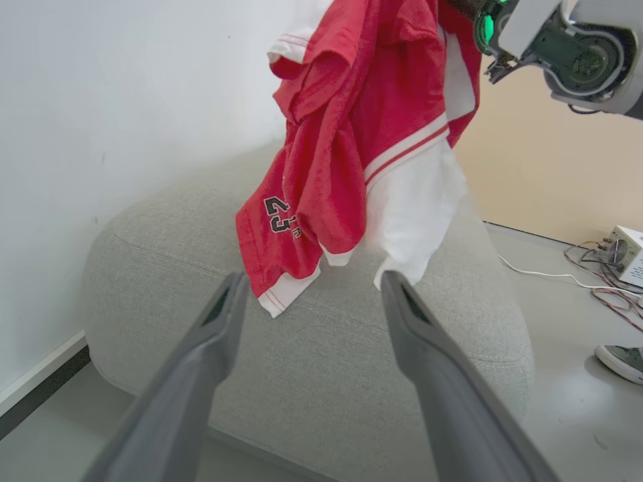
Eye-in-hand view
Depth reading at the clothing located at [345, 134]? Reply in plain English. Its depth is about 24.8 cm.
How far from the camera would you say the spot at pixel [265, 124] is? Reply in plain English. 102.6 cm from the camera.
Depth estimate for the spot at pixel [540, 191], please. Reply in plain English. Its depth is about 153.7 cm.
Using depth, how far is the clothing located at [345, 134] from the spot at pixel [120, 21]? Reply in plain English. It comes to 43.9 cm.
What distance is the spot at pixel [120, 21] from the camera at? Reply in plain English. About 45.4 cm.
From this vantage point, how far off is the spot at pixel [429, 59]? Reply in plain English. Roughly 22.9 cm.
